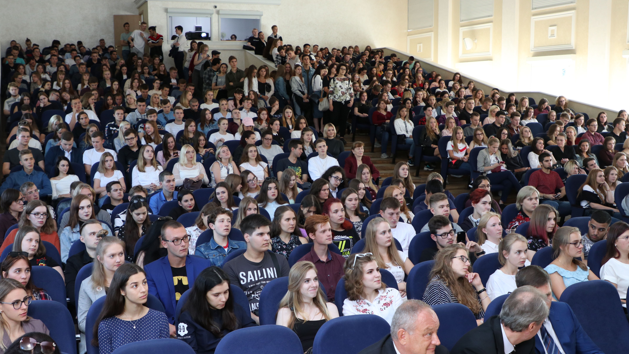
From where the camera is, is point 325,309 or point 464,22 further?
point 464,22

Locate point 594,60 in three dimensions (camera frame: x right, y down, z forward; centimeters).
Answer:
(579, -241, 1103)

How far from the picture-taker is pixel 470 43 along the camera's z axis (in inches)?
558

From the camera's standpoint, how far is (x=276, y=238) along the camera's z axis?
13.3 feet

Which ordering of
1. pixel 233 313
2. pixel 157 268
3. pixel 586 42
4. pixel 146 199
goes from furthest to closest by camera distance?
pixel 586 42
pixel 146 199
pixel 157 268
pixel 233 313

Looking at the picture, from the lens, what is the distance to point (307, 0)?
52.0 feet

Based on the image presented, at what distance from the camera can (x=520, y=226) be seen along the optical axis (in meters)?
4.43

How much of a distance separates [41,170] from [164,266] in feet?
11.3

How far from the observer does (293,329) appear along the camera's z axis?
9.29 feet

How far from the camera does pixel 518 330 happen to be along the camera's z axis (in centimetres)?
238

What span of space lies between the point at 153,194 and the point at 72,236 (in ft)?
4.90

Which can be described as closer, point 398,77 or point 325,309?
point 325,309

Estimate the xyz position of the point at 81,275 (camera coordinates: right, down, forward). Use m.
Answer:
(-1.42, 0.60, 3.24)

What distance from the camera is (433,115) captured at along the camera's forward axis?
9222mm

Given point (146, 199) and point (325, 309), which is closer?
point (325, 309)

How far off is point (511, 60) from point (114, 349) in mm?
12349

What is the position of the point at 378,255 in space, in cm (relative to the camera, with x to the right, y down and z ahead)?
(44, 54, 366)

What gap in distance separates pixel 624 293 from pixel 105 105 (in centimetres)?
756

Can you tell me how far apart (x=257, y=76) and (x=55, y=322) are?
25.9ft

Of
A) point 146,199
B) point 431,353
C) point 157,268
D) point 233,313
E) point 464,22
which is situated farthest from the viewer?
point 464,22

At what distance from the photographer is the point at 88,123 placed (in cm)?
724

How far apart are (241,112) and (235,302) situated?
6094mm

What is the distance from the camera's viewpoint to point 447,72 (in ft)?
42.6
